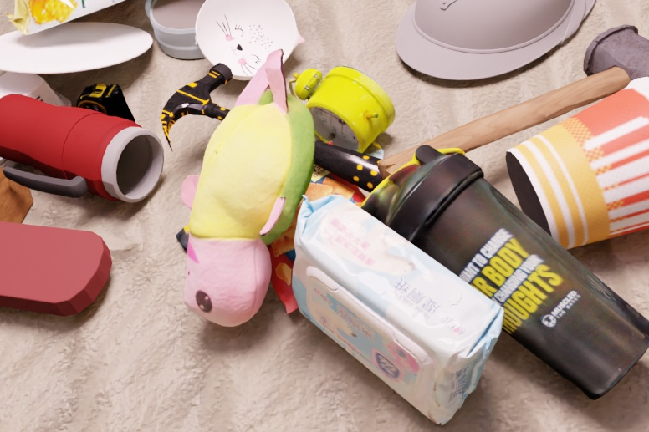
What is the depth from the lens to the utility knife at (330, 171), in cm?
76.3
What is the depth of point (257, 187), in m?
0.61
